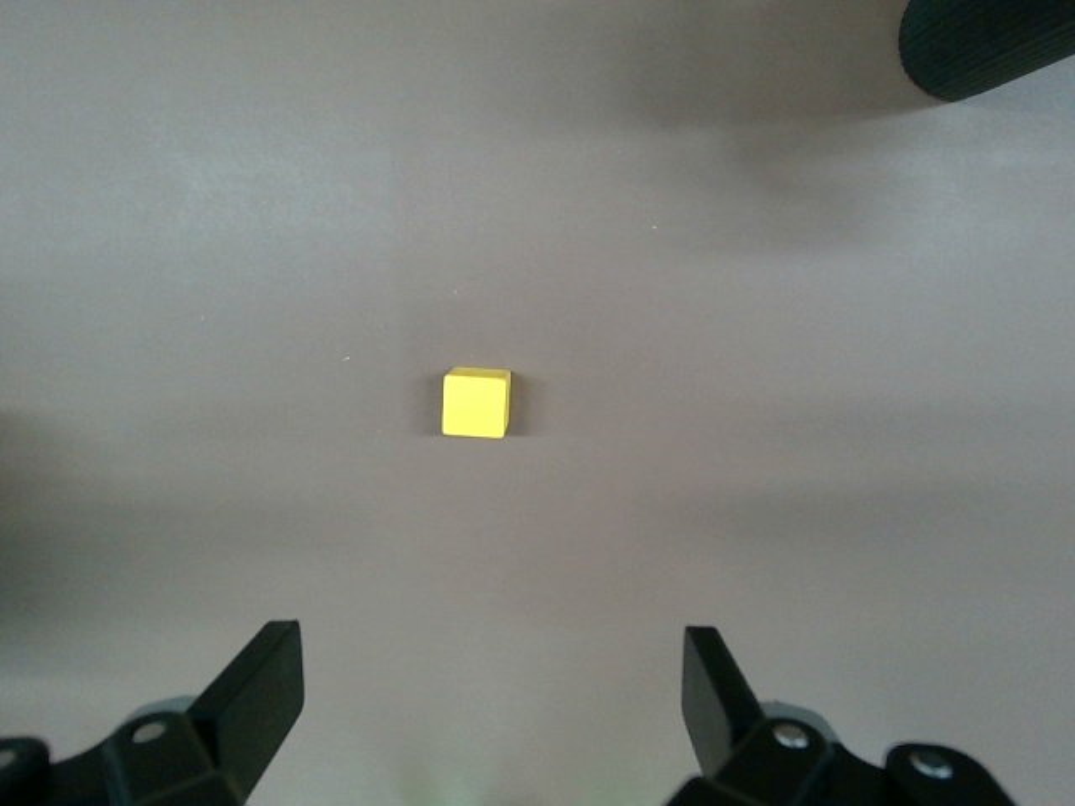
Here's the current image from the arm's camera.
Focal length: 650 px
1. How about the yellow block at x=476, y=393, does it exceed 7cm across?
No.
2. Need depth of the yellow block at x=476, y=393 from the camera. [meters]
0.515m.
